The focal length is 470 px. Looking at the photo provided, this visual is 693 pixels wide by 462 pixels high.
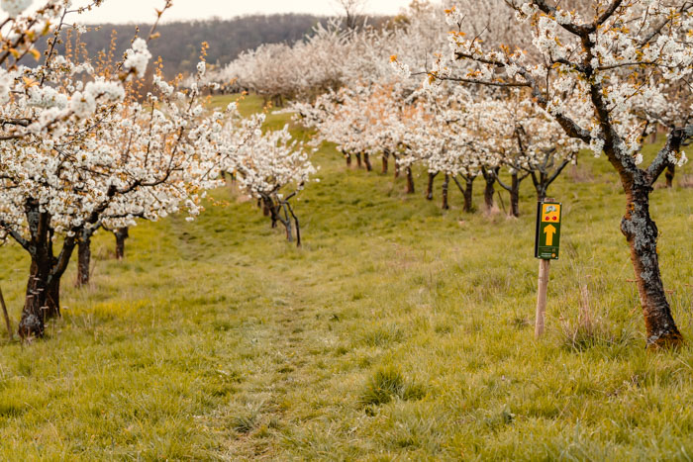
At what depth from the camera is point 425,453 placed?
4531 mm

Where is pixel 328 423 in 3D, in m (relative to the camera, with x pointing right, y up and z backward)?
(-0.22, -2.32, -5.60)

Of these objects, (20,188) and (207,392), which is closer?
(207,392)

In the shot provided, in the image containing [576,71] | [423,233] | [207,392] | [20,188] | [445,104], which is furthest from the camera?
[445,104]

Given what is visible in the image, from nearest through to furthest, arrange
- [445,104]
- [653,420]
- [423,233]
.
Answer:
1. [653,420]
2. [423,233]
3. [445,104]

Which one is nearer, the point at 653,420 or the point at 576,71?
the point at 653,420

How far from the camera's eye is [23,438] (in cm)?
532

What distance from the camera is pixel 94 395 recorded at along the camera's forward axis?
252 inches

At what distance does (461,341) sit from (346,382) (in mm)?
1937

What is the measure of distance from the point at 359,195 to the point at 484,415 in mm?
24994

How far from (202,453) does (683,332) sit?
20.2 feet

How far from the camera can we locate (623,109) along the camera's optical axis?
6.04 m

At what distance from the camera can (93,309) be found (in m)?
11.9

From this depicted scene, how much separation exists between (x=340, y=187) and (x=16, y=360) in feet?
81.0

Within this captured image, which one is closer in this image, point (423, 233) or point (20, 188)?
point (20, 188)

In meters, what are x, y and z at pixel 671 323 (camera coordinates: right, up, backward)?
(4.10, -1.16, -5.87)

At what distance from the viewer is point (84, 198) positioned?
10219mm

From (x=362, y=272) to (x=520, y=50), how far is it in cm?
906

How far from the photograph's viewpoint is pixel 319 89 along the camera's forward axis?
178 ft

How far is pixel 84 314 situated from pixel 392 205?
716 inches

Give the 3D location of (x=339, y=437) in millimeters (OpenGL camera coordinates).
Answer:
(-84, -2332, -5254)

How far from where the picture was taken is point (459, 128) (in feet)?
71.9

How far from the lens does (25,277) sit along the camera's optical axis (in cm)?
1872
